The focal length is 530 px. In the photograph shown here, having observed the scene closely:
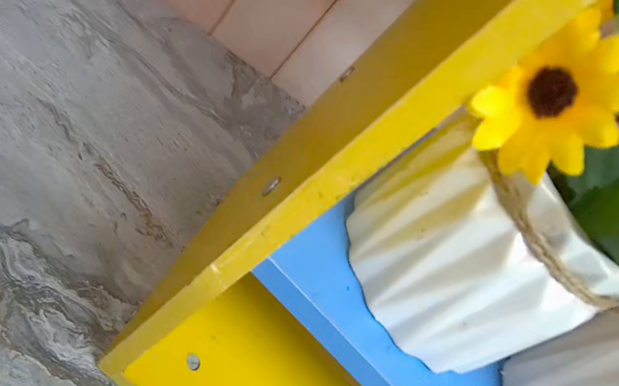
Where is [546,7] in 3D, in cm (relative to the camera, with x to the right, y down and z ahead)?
(5.2, -3.8, 13.5)

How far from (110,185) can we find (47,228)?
0.056 metres

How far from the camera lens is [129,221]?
1.107 feet

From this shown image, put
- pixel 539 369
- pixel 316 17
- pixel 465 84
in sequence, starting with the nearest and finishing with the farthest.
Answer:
pixel 465 84
pixel 539 369
pixel 316 17

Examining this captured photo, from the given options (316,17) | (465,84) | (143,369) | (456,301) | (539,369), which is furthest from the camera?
(316,17)

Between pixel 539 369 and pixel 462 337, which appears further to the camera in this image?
pixel 539 369

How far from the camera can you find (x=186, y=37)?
0.483m

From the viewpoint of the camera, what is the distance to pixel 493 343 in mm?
216

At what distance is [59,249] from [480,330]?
0.227m

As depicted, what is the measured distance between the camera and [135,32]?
1.436ft

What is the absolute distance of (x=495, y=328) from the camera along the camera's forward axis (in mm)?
209

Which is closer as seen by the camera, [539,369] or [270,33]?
[539,369]

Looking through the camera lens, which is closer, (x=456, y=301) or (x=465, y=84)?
(x=465, y=84)

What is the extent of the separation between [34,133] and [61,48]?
0.260 ft

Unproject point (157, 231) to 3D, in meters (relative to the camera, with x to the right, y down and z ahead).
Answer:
(-0.103, 0.025, 0.349)

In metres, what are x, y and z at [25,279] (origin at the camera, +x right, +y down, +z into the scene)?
(-0.154, 0.044, 0.270)

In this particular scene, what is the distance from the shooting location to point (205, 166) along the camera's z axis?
41.4 cm

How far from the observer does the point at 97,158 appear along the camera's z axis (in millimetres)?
346

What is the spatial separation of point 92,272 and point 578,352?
250 mm

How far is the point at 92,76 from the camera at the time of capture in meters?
0.380

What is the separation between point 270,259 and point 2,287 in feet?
0.526

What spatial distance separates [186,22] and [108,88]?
0.441ft

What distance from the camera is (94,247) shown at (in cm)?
31.0
